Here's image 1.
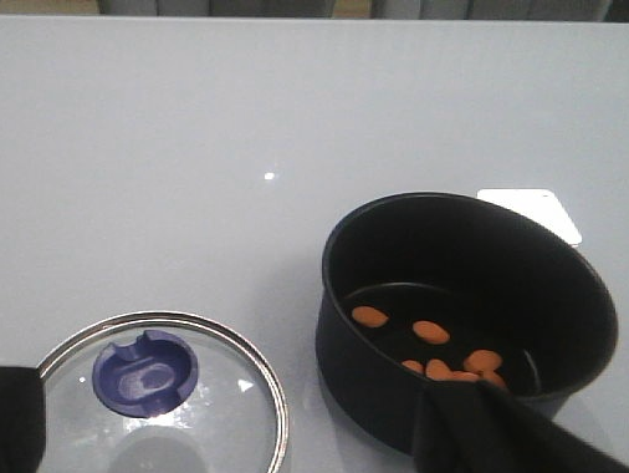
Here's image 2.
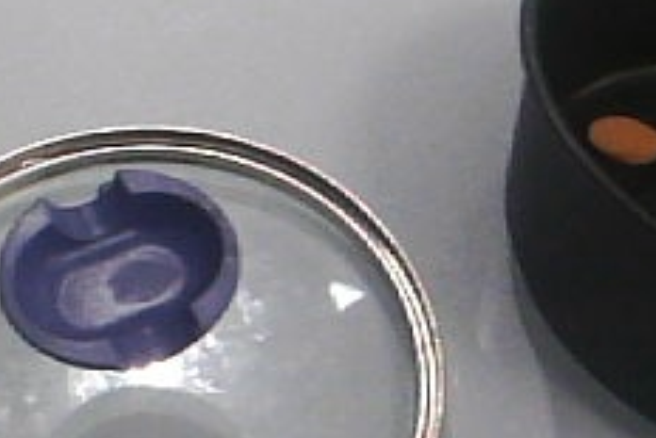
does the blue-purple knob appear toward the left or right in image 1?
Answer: Left.
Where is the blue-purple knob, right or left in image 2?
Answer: Left.
